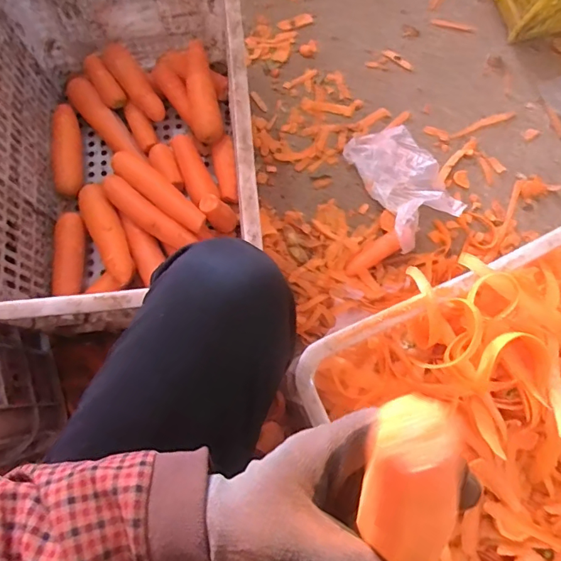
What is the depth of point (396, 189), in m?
0.77
